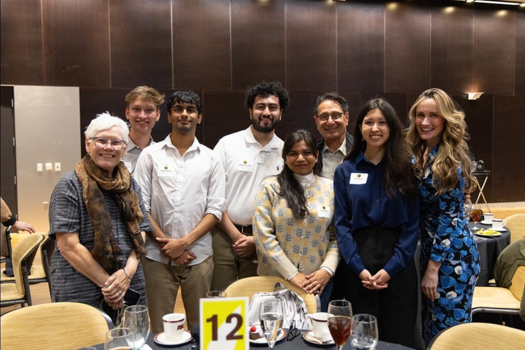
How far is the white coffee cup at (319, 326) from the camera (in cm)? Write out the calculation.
Endpoints: (318, 312), (323, 341)
Physical size ≈ 10.7 cm
Size in pixels = √((323 - 318)² + (341 - 312)²) = 29 px
Focal length ≈ 440 px
Depth = focal length · physical size / size in pixels = 440 · 10.7 / 29 = 162.3 cm
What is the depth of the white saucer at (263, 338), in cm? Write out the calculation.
Endpoints: (249, 332), (286, 332)
Physical size ≈ 13.6 cm
Size in pixels = 286 - 249 = 37 px
Depth = focal length · physical size / size in pixels = 440 · 13.6 / 37 = 161.7 cm
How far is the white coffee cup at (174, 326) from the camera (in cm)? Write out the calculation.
Endpoints: (174, 313), (174, 340)
Physical size ≈ 9.9 cm
Size in pixels = 340 - 313 = 27 px
Depth = focal length · physical size / size in pixels = 440 · 9.9 / 27 = 161.3 cm
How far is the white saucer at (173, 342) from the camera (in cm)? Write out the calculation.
Endpoints: (153, 339), (192, 337)
Physical size ≈ 14.1 cm
Size in pixels = √((192 - 153)² + (339 - 337)²) = 39 px
Depth = focal length · physical size / size in pixels = 440 · 14.1 / 39 = 159.1 cm
